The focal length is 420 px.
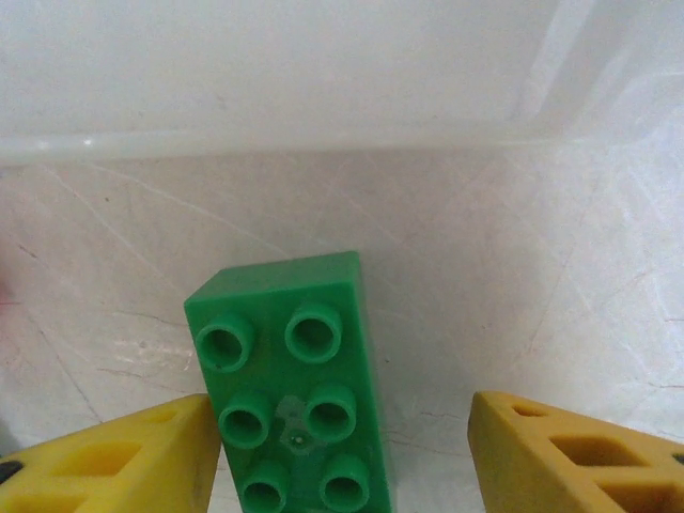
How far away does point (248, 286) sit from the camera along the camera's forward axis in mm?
77

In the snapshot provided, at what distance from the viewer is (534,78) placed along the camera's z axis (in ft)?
0.253

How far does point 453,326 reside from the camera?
0.301 ft

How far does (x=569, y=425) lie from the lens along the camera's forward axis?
72 mm

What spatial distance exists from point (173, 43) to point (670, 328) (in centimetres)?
11.7

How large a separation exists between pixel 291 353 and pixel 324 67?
54 mm

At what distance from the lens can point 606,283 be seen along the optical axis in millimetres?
86

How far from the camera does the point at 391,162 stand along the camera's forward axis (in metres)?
0.084

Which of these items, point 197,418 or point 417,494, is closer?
point 197,418

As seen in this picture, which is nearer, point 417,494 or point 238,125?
point 238,125

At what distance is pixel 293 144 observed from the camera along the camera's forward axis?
84mm

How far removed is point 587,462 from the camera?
7.2 cm

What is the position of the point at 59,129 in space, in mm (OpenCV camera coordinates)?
(-59, -27, 88)

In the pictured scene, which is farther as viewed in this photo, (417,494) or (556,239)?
(417,494)

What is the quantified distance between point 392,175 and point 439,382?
0.048m

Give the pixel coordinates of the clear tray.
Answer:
(267, 144)

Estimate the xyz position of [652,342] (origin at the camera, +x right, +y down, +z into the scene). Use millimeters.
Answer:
(67, 18, 89)

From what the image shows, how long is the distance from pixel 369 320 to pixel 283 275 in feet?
0.078
